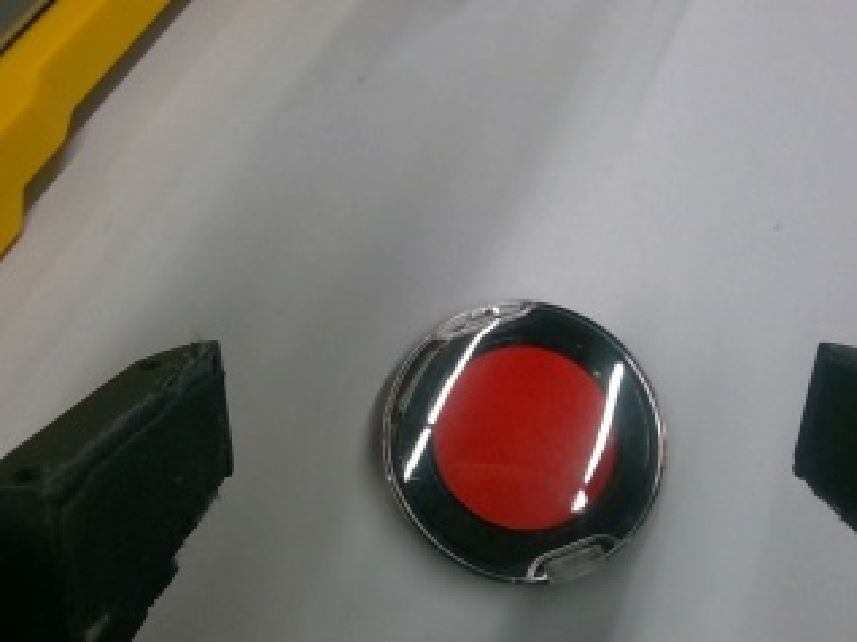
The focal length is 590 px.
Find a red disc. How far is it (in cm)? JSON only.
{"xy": [521, 443], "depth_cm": 13.2}
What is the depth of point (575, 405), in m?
0.135
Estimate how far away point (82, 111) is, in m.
0.169
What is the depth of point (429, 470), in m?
0.129
